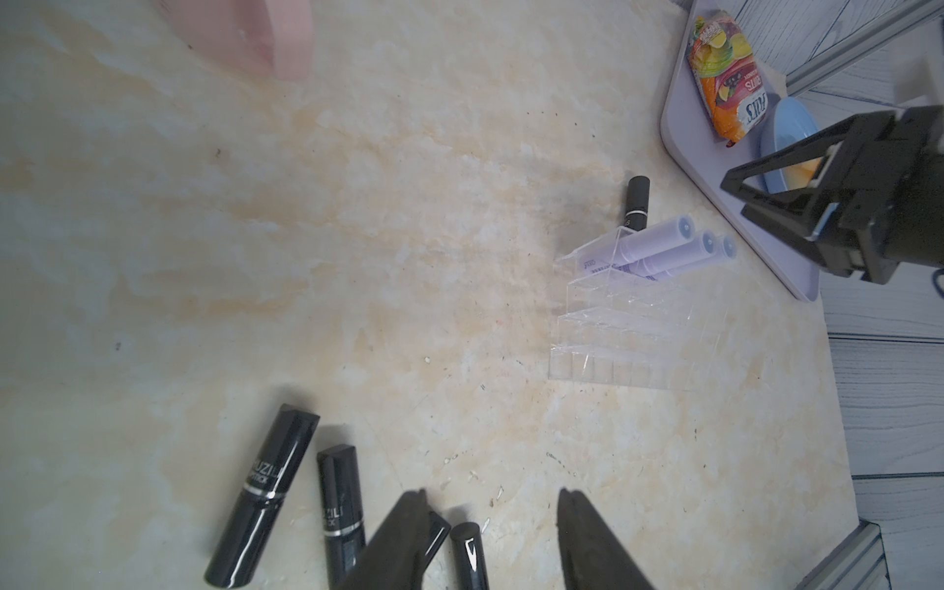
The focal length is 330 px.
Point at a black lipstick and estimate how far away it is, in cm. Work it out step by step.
Position in the image: (237, 554)
Edges: (241, 490), (280, 507)
Size in the image = √((280 - 241)² + (507 - 490)²) = 43 px
True size ≈ 1.9 cm
Depth = focal length × true size / size in the image = 330 × 1.9 / 43 = 14.6 cm
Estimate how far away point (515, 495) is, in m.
0.24
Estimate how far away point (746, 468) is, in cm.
38.0
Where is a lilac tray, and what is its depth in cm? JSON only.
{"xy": [693, 142], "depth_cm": 39.4}
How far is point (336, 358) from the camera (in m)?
0.19
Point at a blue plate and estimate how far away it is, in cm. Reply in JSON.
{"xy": [791, 126], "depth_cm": 49.8}
